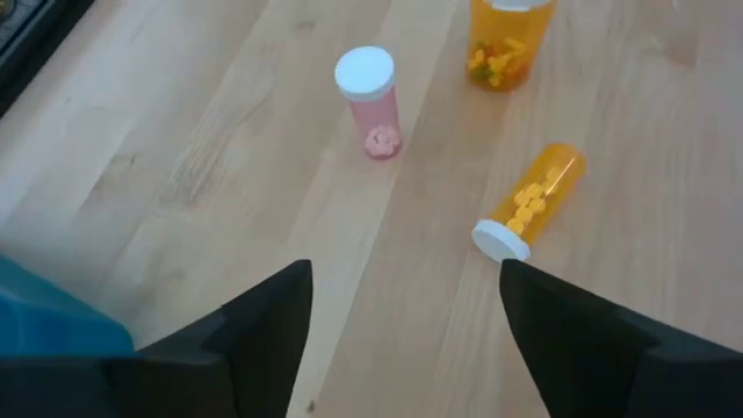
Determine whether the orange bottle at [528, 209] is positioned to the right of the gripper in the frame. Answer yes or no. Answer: yes
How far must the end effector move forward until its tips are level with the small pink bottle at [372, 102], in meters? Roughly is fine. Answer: 0.08 m
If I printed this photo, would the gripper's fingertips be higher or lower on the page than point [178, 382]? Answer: higher
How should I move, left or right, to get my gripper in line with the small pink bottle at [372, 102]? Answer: left
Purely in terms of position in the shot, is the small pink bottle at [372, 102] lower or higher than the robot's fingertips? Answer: higher
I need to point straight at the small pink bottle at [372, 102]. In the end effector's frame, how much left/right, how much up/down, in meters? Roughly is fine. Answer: 0.01 m left and 0.04 m up
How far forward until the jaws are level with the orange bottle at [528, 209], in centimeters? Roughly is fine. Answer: 7 cm
